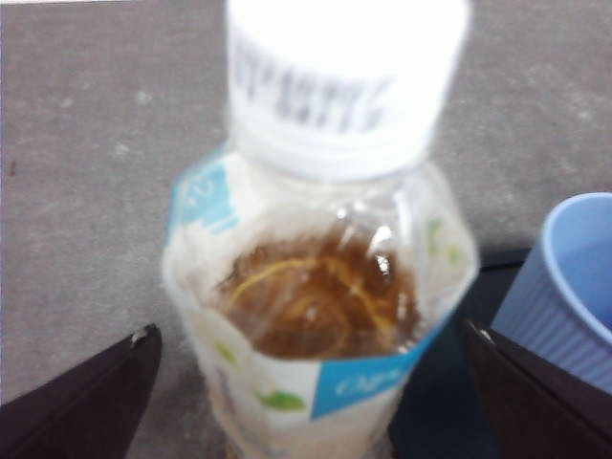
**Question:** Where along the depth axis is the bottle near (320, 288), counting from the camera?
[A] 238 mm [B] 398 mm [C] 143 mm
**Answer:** [C] 143 mm

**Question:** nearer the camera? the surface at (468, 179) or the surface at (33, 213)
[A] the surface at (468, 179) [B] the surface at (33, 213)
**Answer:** [B] the surface at (33, 213)

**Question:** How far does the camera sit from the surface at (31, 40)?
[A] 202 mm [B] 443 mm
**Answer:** [B] 443 mm

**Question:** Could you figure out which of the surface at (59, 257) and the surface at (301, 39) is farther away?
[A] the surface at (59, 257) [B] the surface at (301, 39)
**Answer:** [A] the surface at (59, 257)

